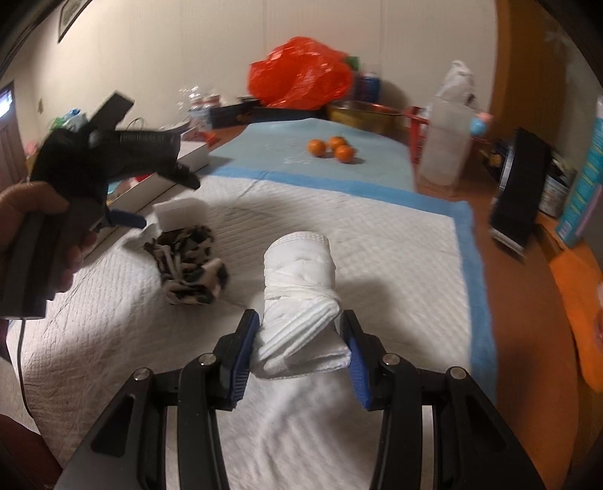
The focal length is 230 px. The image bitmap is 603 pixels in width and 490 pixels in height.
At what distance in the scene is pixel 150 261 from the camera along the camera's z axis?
0.682 feet

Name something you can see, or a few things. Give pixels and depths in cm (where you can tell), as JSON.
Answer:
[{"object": "phone", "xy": [520, 188]}, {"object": "orange plastic bag", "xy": [301, 75], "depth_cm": 43.3}, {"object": "leopard-print cloth", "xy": [188, 260]}, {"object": "rolled white towel", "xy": [301, 271], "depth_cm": 11.1}, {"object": "foam block", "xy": [181, 213], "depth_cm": 17.8}]

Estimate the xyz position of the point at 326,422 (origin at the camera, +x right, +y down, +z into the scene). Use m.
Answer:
(0.016, 0.102, 0.114)

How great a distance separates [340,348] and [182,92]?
3.257 feet

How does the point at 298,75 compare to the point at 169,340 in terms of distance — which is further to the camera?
the point at 298,75

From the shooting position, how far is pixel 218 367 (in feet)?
0.234

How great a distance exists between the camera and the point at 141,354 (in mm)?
138

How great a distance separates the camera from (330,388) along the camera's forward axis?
13.0 centimetres

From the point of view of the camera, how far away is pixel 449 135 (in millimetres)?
260

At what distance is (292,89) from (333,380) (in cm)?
57.8

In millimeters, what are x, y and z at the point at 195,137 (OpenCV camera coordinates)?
(-250, -280, 468)

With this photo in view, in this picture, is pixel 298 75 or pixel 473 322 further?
pixel 298 75

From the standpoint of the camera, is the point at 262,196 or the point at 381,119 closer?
the point at 262,196

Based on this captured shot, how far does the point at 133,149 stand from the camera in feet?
0.397

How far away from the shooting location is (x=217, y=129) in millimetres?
551

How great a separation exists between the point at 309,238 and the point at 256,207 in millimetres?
162

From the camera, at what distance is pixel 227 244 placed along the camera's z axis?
22.4cm

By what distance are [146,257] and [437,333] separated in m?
0.287
